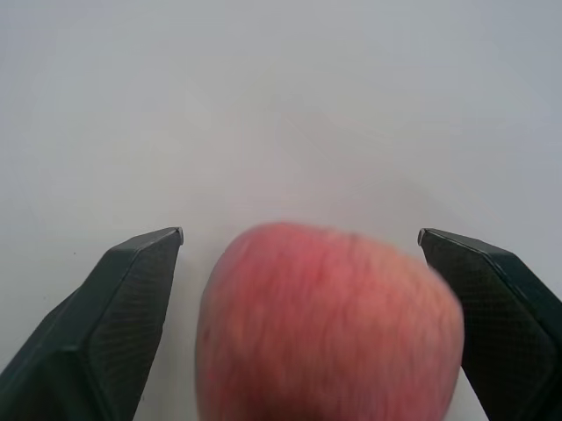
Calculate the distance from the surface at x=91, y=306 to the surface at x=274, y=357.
3.2cm

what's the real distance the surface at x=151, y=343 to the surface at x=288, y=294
3.7cm

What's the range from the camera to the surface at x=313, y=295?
6.1cm

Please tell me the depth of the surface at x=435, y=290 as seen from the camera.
6.8cm

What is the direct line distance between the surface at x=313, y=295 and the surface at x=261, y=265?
1.2cm

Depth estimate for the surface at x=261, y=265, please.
6.7cm

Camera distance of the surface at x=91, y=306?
5.9cm

